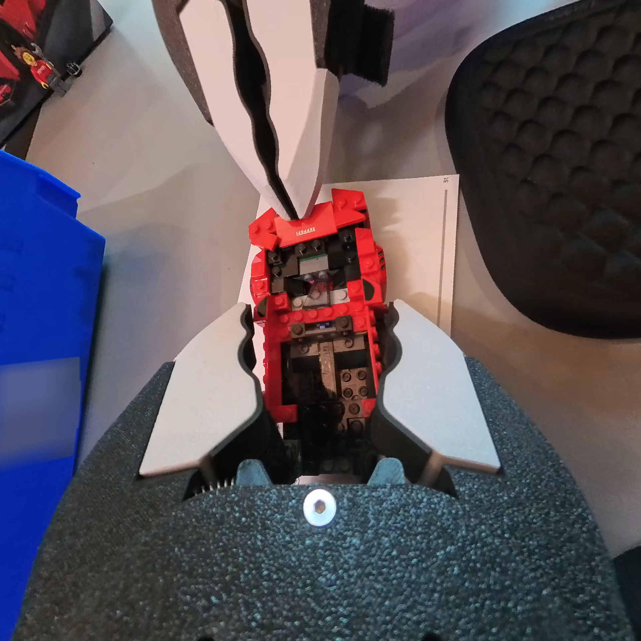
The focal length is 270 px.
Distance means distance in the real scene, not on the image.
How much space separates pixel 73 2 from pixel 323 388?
499mm

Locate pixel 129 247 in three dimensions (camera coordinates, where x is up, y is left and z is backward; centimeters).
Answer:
(6.0, 15.7, -22.0)

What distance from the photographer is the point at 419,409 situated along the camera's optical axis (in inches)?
2.84

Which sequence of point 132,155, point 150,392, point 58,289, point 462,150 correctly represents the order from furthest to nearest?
point 132,155 → point 58,289 → point 462,150 → point 150,392

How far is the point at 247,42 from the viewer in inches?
4.37

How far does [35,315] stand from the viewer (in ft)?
0.533

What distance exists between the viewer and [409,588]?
0.041 metres

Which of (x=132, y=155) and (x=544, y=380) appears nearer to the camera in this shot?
(x=544, y=380)

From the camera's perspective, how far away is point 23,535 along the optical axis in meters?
0.145

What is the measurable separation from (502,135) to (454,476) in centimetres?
16.4

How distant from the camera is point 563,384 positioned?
119 millimetres

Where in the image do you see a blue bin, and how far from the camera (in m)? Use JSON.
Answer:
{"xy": [41, 312], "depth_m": 0.166}

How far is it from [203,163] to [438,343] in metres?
0.233

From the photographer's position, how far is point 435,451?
0.062 m

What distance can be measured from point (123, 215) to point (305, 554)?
0.283m

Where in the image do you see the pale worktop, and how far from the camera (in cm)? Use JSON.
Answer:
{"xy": [156, 208], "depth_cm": 22.4}

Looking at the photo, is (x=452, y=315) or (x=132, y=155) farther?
(x=132, y=155)

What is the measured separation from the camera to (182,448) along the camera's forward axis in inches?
2.53

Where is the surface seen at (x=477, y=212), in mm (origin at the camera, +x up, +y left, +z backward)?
(57, -83, -142)
